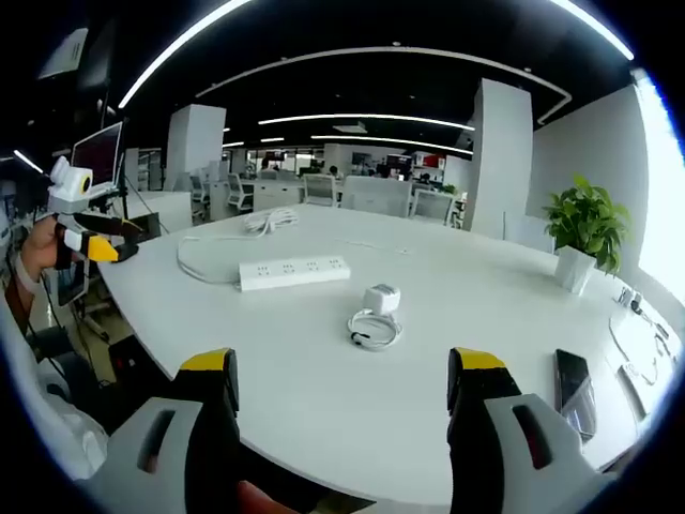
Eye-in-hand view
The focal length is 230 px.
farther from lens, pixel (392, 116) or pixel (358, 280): pixel (392, 116)
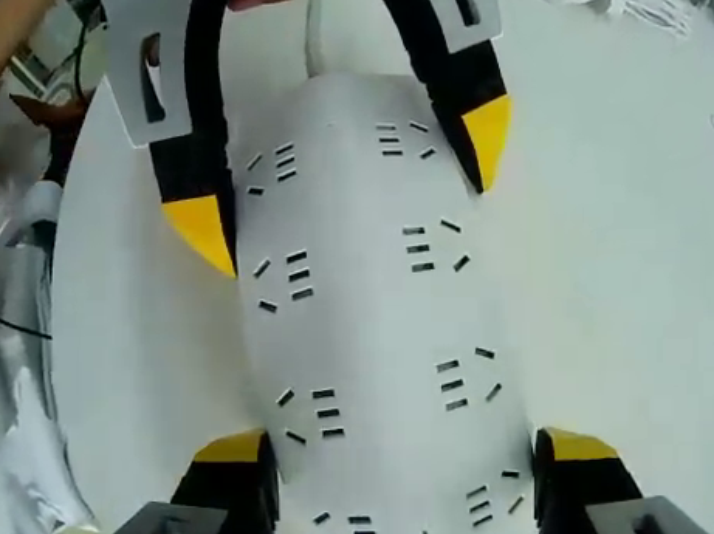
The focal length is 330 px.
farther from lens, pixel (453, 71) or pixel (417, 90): pixel (417, 90)
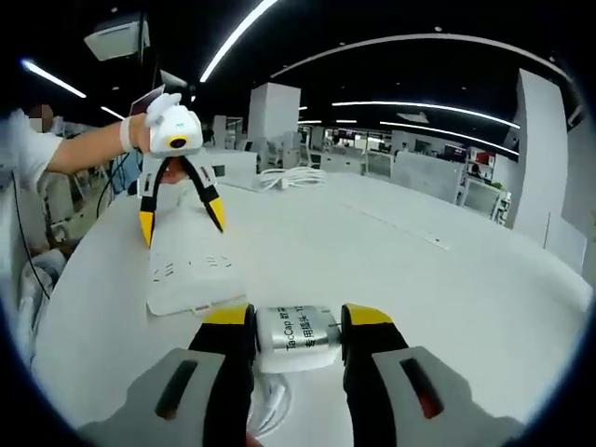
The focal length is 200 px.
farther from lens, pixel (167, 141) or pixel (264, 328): pixel (167, 141)
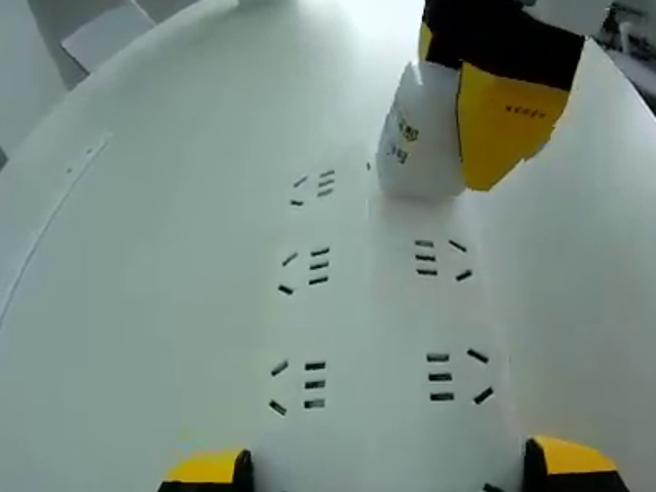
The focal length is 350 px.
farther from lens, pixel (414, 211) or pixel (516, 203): pixel (516, 203)
